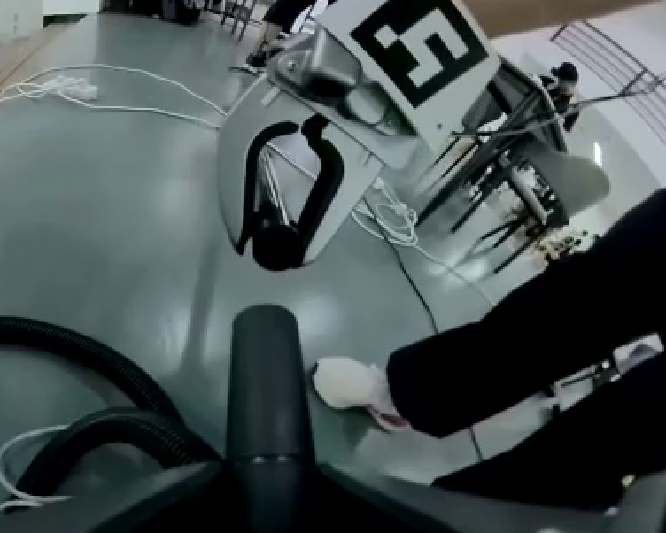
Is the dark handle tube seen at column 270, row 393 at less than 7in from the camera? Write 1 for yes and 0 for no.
1
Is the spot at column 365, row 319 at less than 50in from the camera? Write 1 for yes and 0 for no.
1
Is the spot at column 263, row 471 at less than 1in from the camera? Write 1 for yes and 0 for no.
0
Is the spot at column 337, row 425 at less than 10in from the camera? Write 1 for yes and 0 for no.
0
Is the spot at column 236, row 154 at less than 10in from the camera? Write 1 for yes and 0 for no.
1
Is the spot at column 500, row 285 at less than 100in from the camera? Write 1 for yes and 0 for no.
1
